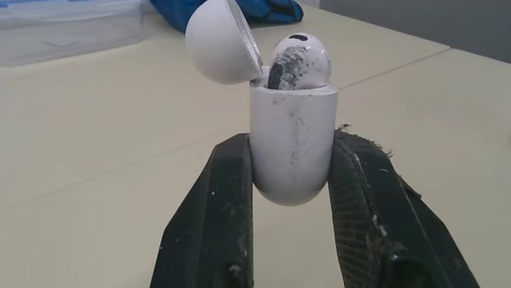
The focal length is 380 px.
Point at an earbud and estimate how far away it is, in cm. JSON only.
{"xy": [300, 59], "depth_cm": 8.2}
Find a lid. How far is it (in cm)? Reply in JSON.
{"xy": [221, 44], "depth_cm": 8.2}
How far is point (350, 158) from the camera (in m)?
0.077
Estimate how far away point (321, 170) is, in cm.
8.4
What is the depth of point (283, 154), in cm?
8.2
